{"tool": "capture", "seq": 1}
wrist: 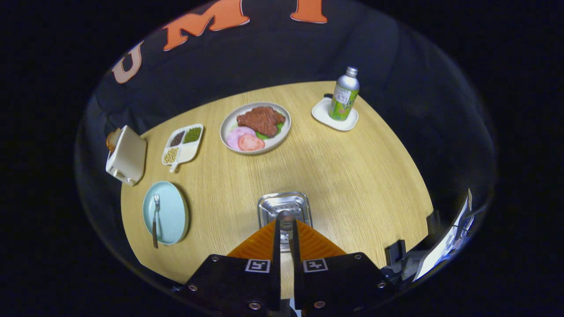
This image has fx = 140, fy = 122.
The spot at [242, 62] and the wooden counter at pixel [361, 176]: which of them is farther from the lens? The spot at [242, 62].
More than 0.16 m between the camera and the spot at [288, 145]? Yes.
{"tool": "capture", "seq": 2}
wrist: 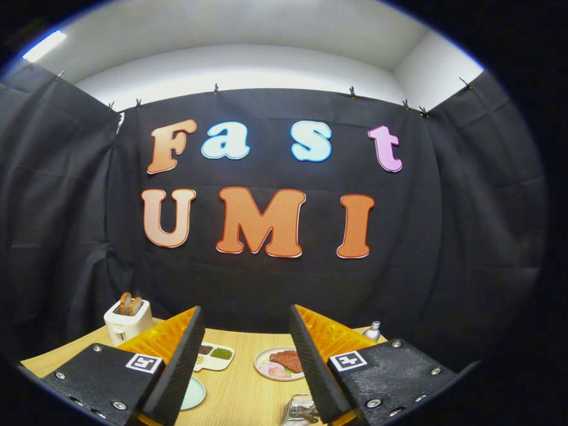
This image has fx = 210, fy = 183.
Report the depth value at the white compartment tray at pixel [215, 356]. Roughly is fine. Maybe 0.49 m.
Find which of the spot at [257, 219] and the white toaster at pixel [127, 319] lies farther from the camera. The spot at [257, 219], it's more distant.
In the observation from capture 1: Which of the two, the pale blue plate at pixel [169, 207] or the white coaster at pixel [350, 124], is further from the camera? I think the white coaster.
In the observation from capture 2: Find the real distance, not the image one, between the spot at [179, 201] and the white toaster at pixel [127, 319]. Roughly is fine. Best guess: 0.61 m.
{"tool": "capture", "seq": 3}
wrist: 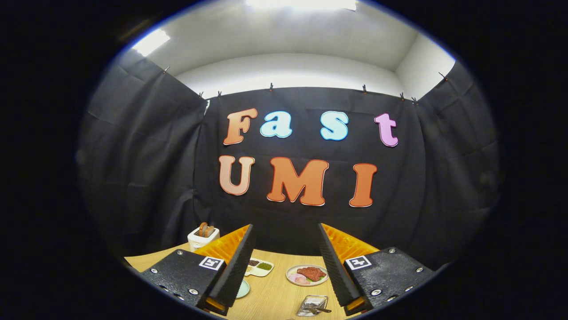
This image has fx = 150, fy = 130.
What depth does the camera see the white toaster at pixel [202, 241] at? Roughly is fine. Its depth is about 0.47 m.
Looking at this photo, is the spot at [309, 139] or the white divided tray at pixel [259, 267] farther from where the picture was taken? That's the spot at [309, 139].
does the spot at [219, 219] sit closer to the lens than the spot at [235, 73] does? Yes.
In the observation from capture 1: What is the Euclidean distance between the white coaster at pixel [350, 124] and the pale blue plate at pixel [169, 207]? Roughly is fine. I'd say 0.58 m.
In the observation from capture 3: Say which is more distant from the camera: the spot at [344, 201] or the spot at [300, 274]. Probably the spot at [344, 201].
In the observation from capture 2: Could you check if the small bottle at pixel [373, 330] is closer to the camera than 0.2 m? No.
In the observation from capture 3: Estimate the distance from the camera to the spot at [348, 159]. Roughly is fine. About 0.81 m from the camera.
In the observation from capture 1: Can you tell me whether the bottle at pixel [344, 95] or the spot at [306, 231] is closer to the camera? The spot at [306, 231] is closer to the camera.
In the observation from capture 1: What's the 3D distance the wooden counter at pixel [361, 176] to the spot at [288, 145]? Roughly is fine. I'd say 0.20 m.
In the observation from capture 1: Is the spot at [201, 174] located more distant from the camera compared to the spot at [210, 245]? Yes.
